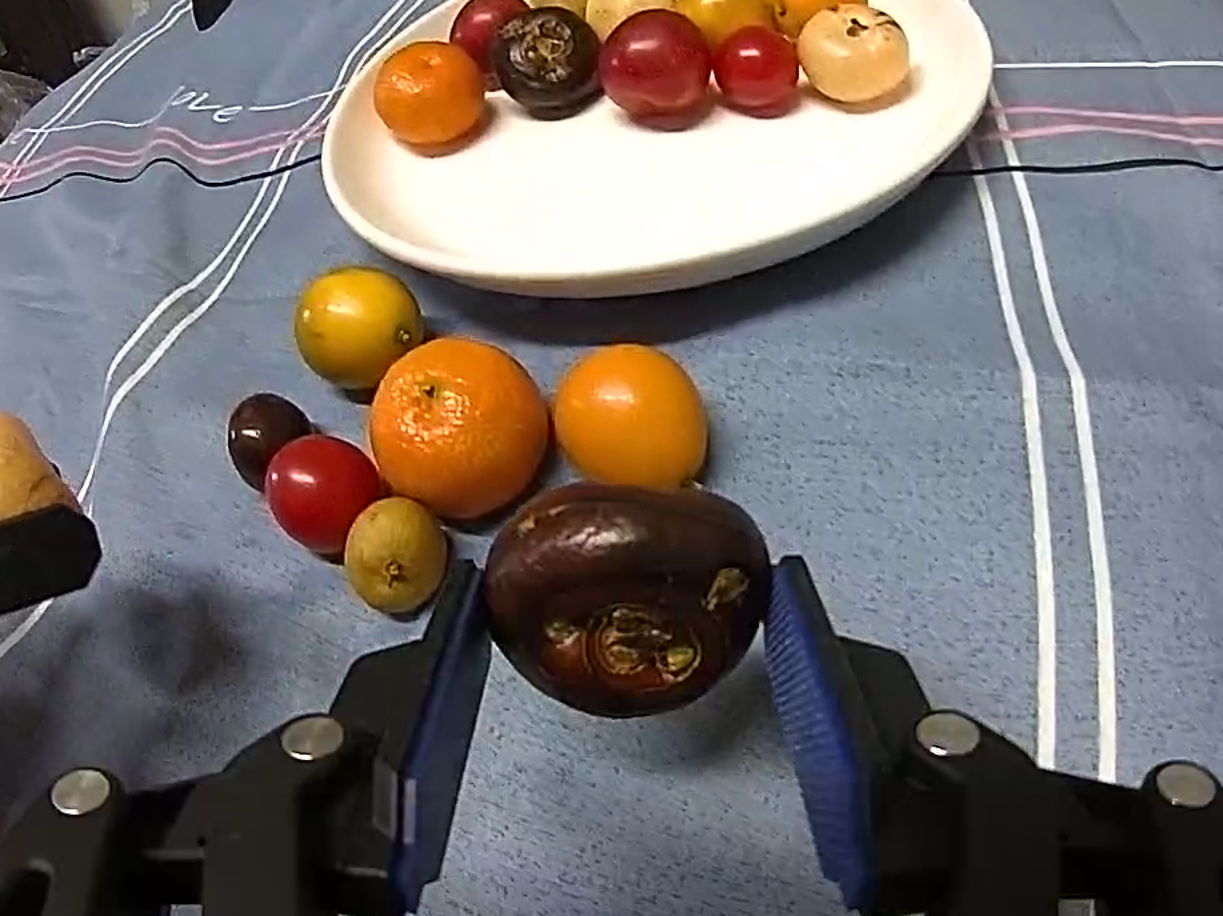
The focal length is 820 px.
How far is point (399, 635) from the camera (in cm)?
19.0
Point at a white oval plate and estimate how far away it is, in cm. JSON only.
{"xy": [646, 224], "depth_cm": 26.8}
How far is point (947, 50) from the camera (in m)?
0.274
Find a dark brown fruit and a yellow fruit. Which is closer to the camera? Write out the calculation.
Dark brown fruit: pixel (630, 598), depth ~ 10.8 cm
Yellow fruit: pixel (359, 327), depth ~ 23.0 cm
Comparison: 10.8 < 23.0
Closer to the camera: dark brown fruit
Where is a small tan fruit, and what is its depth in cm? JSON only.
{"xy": [396, 554], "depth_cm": 18.7}
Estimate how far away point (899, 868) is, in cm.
6.3
